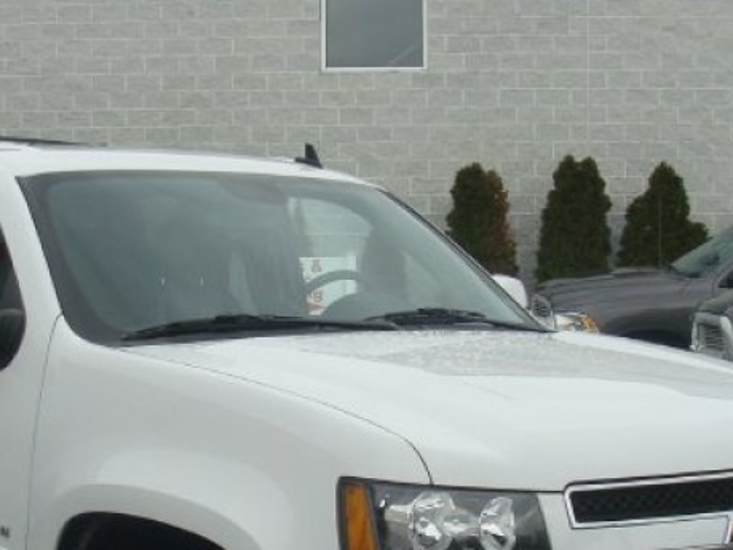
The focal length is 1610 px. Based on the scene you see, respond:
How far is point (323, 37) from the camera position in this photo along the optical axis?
682 inches

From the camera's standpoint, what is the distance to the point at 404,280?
487 centimetres

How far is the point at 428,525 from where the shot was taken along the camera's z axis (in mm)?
3237

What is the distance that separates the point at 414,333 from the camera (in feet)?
14.5

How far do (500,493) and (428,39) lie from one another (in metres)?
14.4

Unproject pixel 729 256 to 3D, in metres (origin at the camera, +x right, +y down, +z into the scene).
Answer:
(2.71, -0.13, 12.44)

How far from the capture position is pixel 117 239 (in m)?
4.40

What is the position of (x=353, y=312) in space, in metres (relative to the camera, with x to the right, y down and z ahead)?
(-0.04, 0.11, 4.52)

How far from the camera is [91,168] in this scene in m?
4.64

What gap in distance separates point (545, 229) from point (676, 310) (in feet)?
16.8

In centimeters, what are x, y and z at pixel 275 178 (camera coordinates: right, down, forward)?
(-28, -30, 504)

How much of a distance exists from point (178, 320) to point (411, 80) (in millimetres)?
13357

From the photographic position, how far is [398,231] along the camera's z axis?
5.14 m

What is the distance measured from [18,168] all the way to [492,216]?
12538mm

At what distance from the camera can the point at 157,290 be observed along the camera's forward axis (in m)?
4.27

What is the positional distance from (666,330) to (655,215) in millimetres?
5160

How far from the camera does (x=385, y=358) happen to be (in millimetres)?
3877
